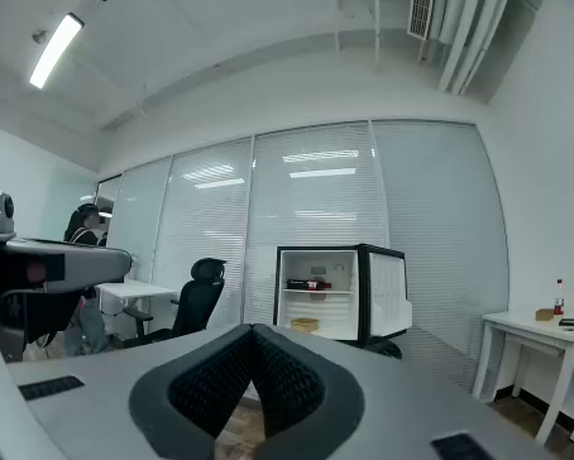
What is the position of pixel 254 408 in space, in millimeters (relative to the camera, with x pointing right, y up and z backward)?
(-194, -1447, -1197)

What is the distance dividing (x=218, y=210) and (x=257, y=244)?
546mm

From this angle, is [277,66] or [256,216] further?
[277,66]

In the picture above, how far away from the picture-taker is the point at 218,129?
2006 millimetres

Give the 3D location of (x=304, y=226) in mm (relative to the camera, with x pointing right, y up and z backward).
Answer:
(136, 25, -1542)

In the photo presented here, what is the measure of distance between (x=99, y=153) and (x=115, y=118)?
860mm

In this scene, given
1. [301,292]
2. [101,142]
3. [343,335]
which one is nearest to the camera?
[343,335]

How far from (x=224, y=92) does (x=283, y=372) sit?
2.904 metres

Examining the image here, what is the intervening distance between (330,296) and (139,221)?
2.366 meters

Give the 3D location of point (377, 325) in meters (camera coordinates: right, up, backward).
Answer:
(0.421, -0.423, -0.805)

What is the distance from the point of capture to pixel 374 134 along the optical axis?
1584mm

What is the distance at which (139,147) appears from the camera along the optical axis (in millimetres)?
2381

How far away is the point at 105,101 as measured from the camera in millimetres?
1998

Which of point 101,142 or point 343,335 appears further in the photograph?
point 101,142

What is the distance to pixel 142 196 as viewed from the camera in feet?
6.908

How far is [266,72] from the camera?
2053 millimetres

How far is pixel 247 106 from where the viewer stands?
198.0 centimetres

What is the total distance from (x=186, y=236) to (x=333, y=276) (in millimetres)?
1461

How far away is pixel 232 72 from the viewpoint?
7.267 feet

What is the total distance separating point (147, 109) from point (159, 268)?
2936 mm

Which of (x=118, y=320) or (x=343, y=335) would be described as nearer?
(x=343, y=335)

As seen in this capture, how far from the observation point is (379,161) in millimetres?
1525

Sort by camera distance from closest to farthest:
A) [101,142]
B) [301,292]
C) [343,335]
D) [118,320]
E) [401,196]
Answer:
1. [343,335]
2. [301,292]
3. [401,196]
4. [118,320]
5. [101,142]
